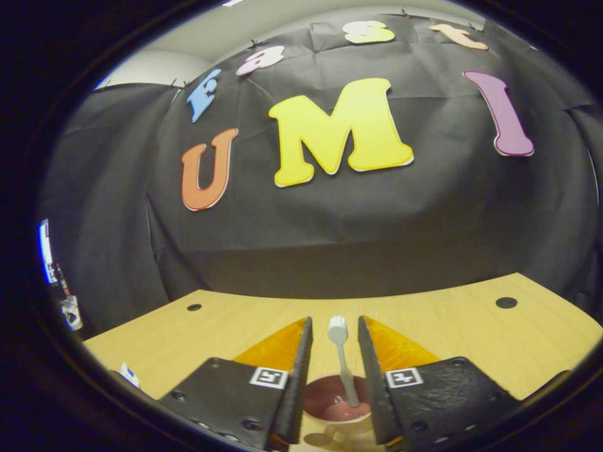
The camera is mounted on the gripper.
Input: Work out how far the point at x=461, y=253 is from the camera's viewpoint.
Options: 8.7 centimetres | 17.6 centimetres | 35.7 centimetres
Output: 35.7 centimetres
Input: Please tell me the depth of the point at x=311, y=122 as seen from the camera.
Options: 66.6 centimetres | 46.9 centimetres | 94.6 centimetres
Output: 46.9 centimetres
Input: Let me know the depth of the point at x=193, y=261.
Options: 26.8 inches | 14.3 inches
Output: 26.8 inches
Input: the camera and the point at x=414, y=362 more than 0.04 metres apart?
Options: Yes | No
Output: Yes
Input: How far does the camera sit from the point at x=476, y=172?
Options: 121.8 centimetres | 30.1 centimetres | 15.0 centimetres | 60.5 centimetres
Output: 30.1 centimetres
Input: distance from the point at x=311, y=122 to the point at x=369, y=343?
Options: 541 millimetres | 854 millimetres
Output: 541 millimetres
